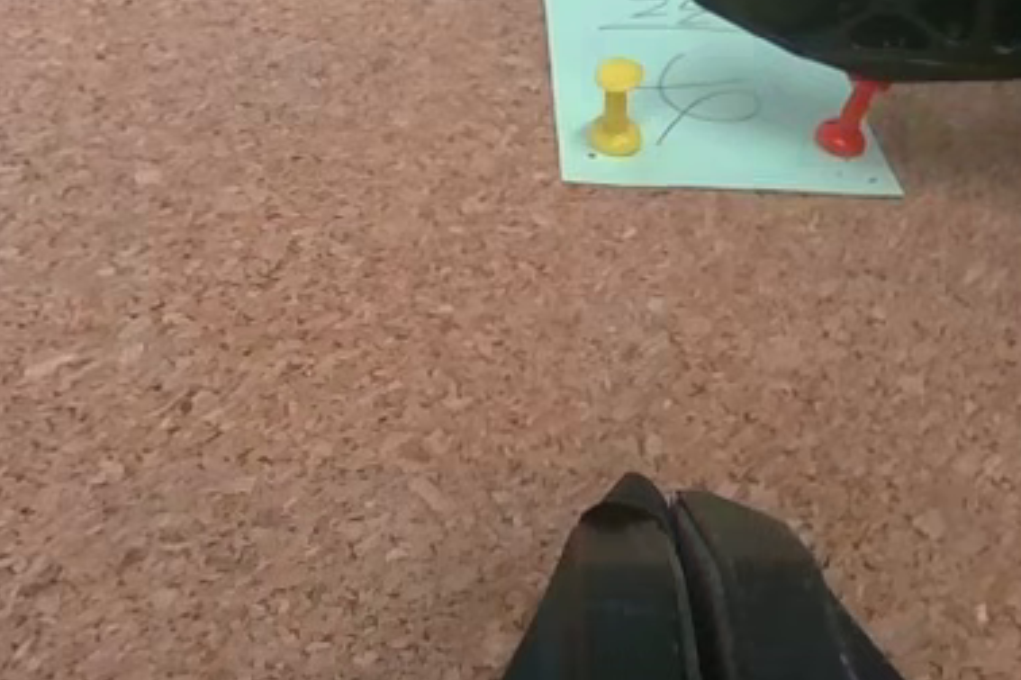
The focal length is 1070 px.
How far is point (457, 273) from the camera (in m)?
0.136
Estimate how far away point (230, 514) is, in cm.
10.7
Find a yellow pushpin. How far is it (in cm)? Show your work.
Pixel: (614, 136)
Edges: (613, 155), (617, 60)
Size in the image = sqrt((617 - 613)^2 + (155 - 60)^2) = 95 px
True size: about 1.4 cm
Distance = focal length * true size / size in the image = 1070 * 1.4 / 95 = 15.8 cm
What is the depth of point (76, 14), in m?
0.168
